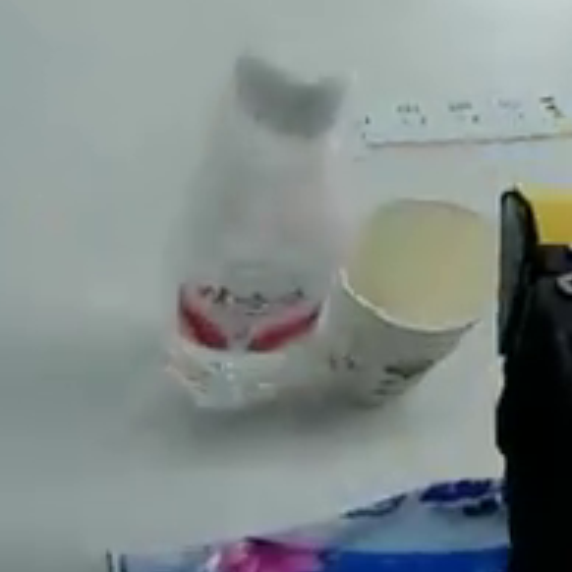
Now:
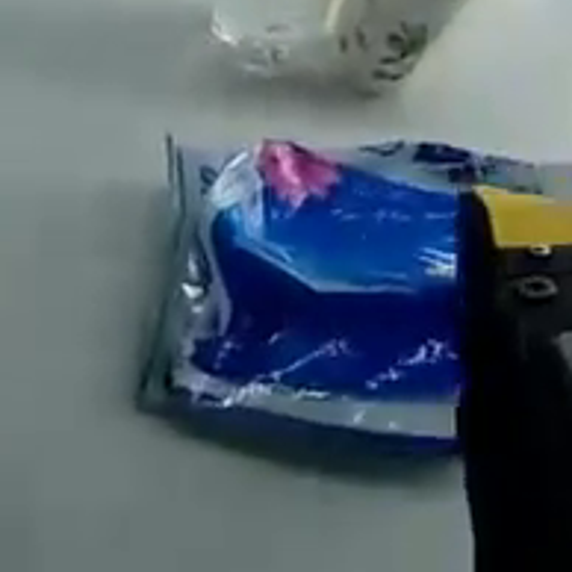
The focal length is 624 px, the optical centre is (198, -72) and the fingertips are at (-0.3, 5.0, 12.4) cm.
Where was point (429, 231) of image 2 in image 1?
out of view
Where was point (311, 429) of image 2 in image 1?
out of view
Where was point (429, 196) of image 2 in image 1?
[438, 558]
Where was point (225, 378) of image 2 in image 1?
out of view
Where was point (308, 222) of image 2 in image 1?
out of view
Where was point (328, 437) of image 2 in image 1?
out of view
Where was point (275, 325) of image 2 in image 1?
out of view
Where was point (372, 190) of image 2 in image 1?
[364, 565]
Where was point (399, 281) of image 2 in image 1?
out of view
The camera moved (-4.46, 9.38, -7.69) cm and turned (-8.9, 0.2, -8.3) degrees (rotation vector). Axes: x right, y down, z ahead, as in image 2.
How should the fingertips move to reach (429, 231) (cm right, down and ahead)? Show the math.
Match in image 1: out of view, so can't triangulate
Estimated depth ≈ 20.6 cm
Right of the camera ≈ 8.8 cm
Down from the camera ≈ 11.5 cm
From the fingertips = (right, down, depth) − fingertips = (8.8, 11.5, 20.6) − (-0.3, 5.0, 12.4) = (9.1, 6.5, 8.2) cm
Between the fingers? no
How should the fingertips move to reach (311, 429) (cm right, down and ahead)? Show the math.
Match in image 1: out of view, so can't triangulate
Estimated depth ≈ 14.4 cm
Right of the camera ≈ 3.5 cm
Down from the camera ≈ 15.5 cm
From the fingertips = (right, down, depth) − fingertips = (3.5, 15.5, 14.4) − (-0.3, 5.0, 12.4) = (3.8, 10.5, 2.0) cm
Between the fingers? no
